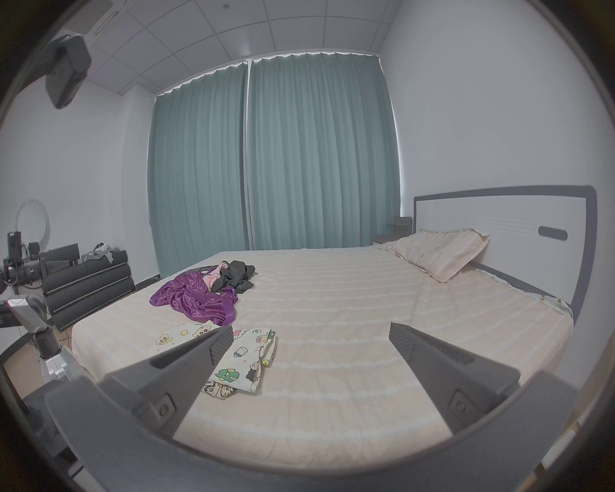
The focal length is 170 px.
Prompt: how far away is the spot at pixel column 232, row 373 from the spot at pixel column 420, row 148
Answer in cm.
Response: 187.5 cm

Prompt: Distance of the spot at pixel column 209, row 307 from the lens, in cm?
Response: 51.4 cm

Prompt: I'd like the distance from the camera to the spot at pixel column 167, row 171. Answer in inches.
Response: 66.6 in

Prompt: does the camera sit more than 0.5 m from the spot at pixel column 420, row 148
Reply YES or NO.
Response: YES

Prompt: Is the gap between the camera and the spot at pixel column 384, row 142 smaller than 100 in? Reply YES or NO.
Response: YES

